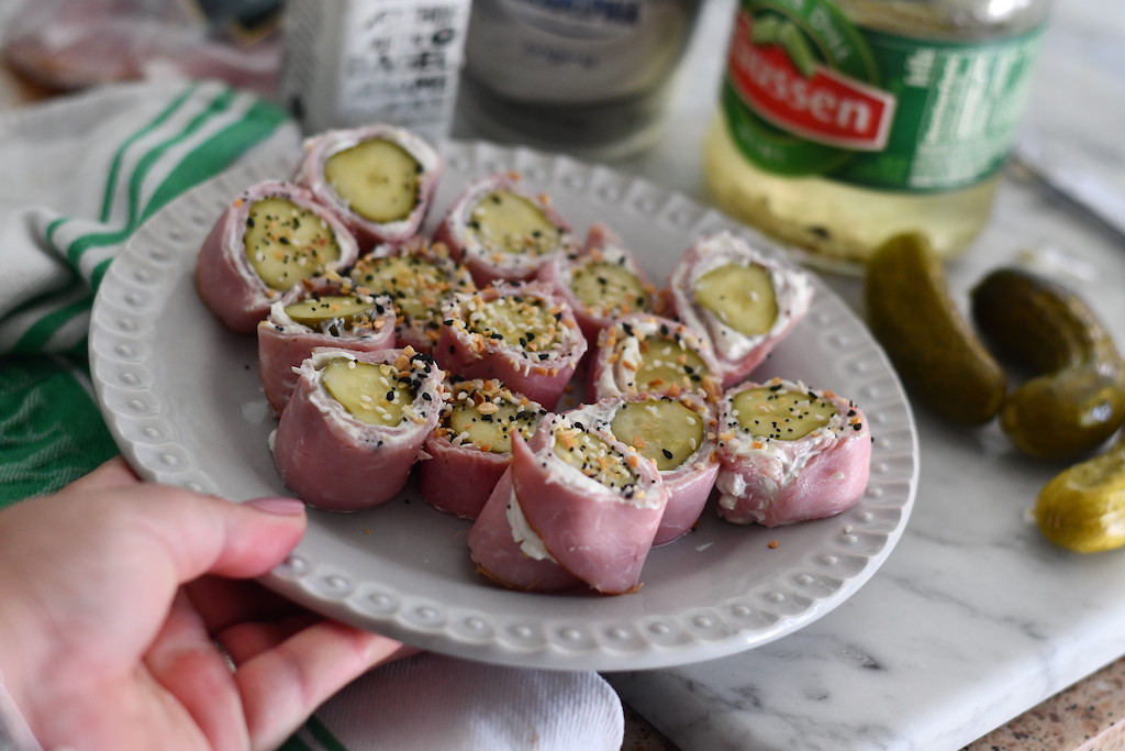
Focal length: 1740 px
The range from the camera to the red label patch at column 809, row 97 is 565 millimeters.
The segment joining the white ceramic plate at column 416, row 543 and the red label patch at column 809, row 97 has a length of 217 millimeters.
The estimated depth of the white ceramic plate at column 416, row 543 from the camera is 438 millimeters.
